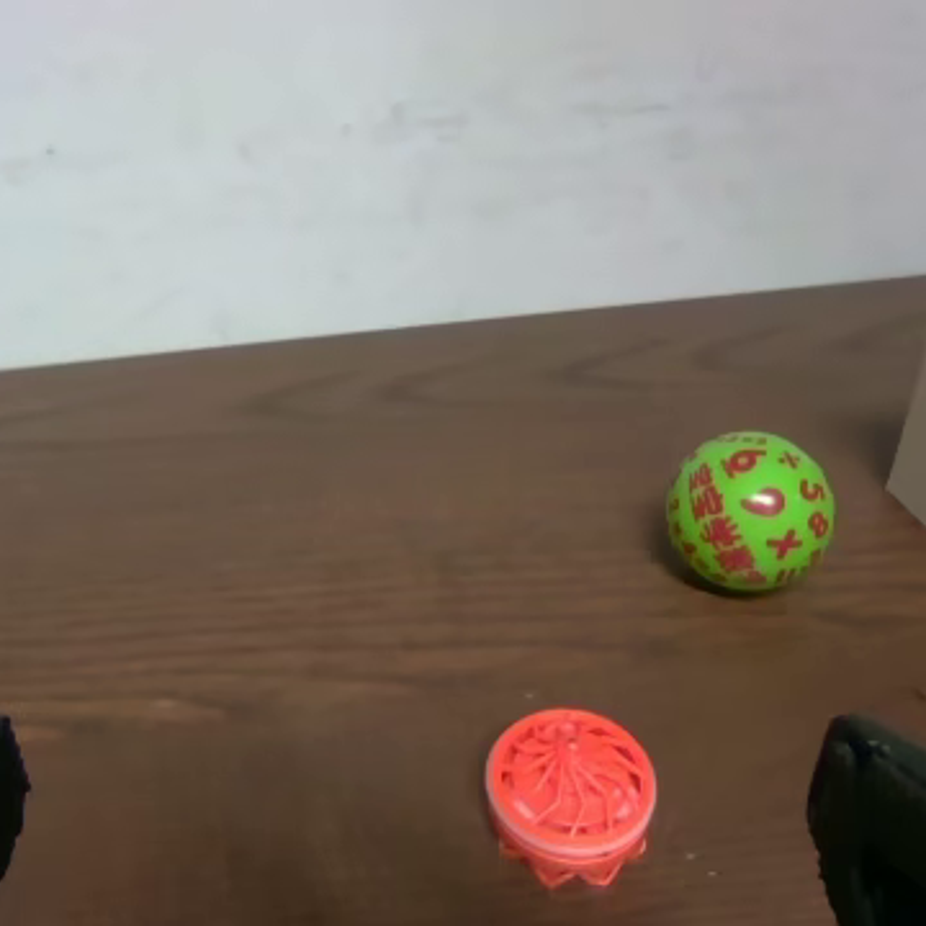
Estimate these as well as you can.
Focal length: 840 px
<question>If the end effector travels 0.2 m straight along where it's pointed, does it stop short of the orange toy?
Options: No | Yes</question>
<answer>No</answer>
<question>Sideways and up-down adjustment to point the claw at the orange toy?
Options: 0.053 m to the left, 0.128 m down | 0.053 m to the left, 0.128 m up | 0.053 m to the right, 0.128 m up | 0.053 m to the right, 0.128 m down</question>
<answer>0.053 m to the right, 0.128 m down</answer>
